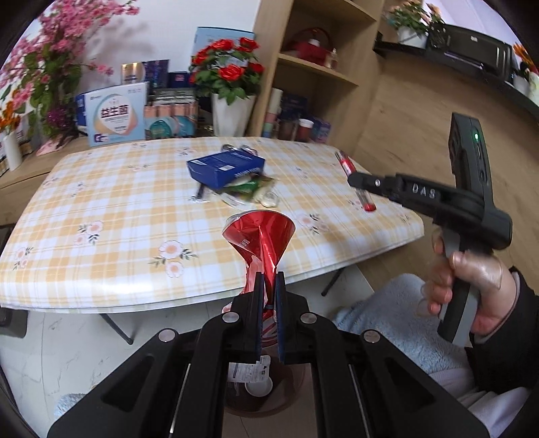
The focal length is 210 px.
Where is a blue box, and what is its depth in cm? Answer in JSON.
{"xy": [214, 170], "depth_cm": 40.0}
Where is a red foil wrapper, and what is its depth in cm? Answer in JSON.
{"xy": [261, 235], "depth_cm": 12.9}
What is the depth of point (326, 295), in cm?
87.7
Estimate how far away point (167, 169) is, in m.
0.48
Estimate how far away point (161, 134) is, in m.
0.63
